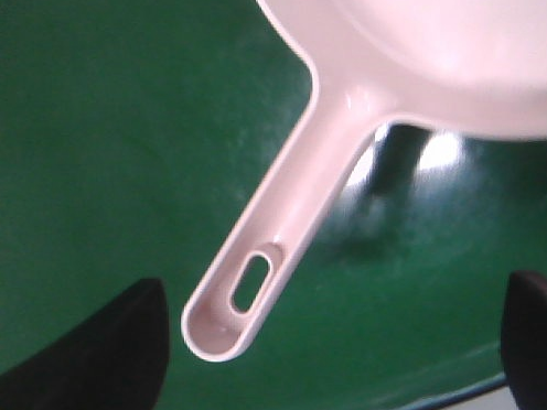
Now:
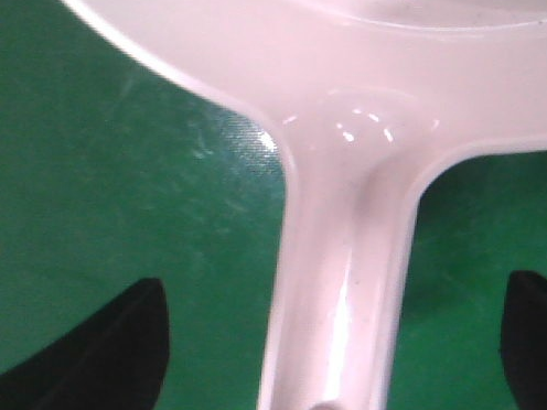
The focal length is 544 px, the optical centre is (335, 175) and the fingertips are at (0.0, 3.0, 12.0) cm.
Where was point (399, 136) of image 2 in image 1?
[373, 109]
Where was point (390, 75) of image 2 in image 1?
[389, 79]
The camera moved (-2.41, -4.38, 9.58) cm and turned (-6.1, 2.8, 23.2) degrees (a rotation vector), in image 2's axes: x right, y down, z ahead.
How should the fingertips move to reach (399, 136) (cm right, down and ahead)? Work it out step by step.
Same point in image 1: (373, 109)
Lens distortion: small
Corrected for the turn = (373, 109) rotated by (6.1, -2.8, -23.2) degrees = (306, 46)
Parallax in x = 306 − 399 = -93 px
Pixels from centre = 306 − 335 = -29 px
Depth = (focal length × move right − pixels from centre × move ahead) / parallax = (544 × (-2.41) − (-29) × 9.58) / (-93) = (-1311.04 − (-277.82)) / (-93) = -1033.22 / (-93) = 11.1 cm
Right of the camera = (x − centre x) × depth / focal length = (399 − 335) × 11.1 / 544 = 1.3 cm
Down from the camera = (y − centre y) × depth / focal length = (136 − 175) × 11.1 / 544 = -0.8 cm
Offset = (right, down, depth) − fingertips = (1.3, -0.8, 11.1) − (0.0, 3.0, 12.0) = (1.3, -3.8, -0.9) cm
Is that point where the fingertips would close? no
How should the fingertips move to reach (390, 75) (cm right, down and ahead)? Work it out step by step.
Same point in image 1: (389, 79)
Lens distortion: small
Corrected for the turn = (389, 79) rotated by (6.1, -2.8, -23.2) degrees = (309, 11)
Parallax in x = 309 − 390 = -81 px
Pixels from centre = 309 − 335 = -26 px
Depth = (focal length × move right − pixels from centre × move ahead) / parallax = (544 × (-2.41) − (-26) × 9.58) / (-81) = (-1311.04 − (-249.08)) / (-81) = -1061.96 / (-81) = 13.1 cm
Right of the camera = (x − centre x) × depth / focal length = (390 − 335) × 13.1 / 544 = 1.3 cm
Down from the camera = (y − centre y) × depth / focal length = (75 − 175) × 13.1 / 544 = -2.4 cm
Offset = (right, down, depth) − fingertips = (1.3, -2.4, 13.1) − (0.0, 3.0, 12.0) = (1.3, -5.4, 1.1) cm
Is that point where the fingertips would close? no
